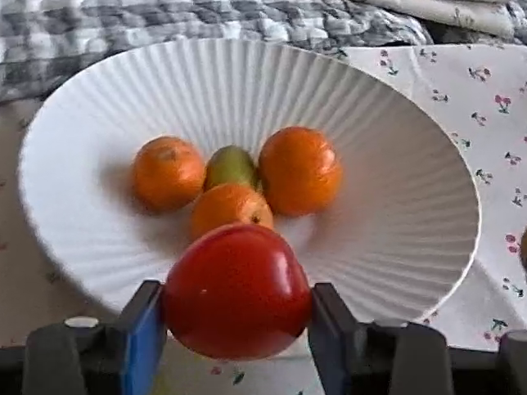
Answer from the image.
> If this photo were rotated 180 degrees, would the white ribbed bowl at 394,243 end up right of centre?
No.
> In image coordinates where y increases downward, which object has the bigger y value: the red tomato at 235,298 or the green fruit at 230,165?
The red tomato.
